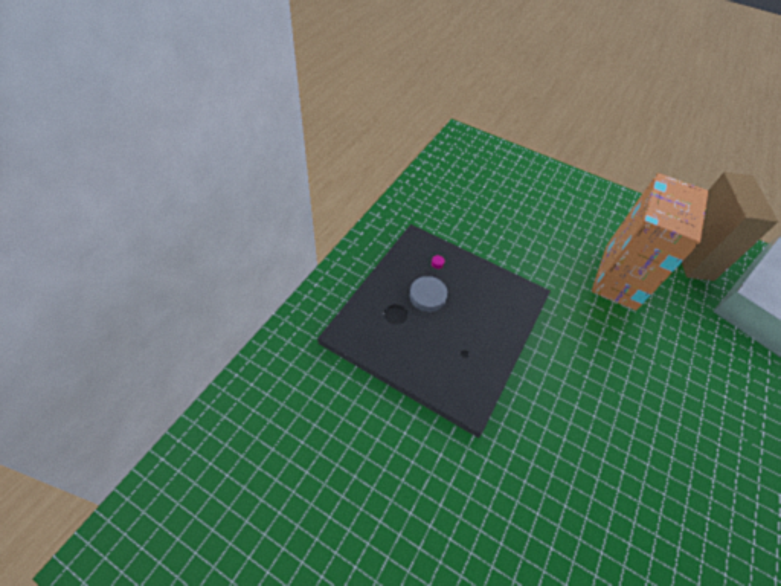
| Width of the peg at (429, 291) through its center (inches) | 1.7 |
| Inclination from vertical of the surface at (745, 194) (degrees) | 89 |
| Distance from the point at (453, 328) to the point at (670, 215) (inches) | 10.1 |
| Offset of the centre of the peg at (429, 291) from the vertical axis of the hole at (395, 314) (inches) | 1.8 |
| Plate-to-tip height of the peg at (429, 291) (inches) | 0.4 |
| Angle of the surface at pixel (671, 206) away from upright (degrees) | 90 |
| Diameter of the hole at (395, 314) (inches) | 1.1 |
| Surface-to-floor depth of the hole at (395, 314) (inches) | 0.3 |
